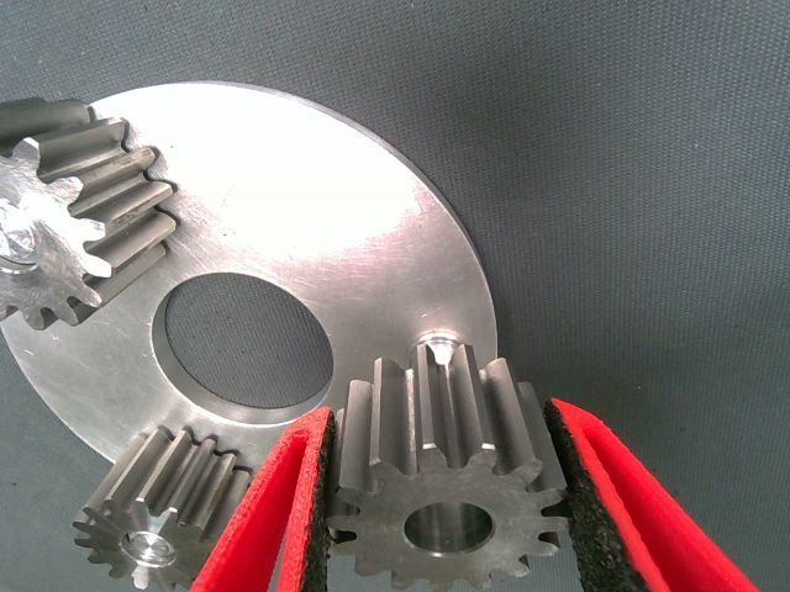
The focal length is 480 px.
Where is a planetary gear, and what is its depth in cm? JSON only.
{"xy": [83, 228], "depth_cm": 8.5}
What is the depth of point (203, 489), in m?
0.137
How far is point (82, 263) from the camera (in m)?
0.088
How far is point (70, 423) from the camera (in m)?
0.146
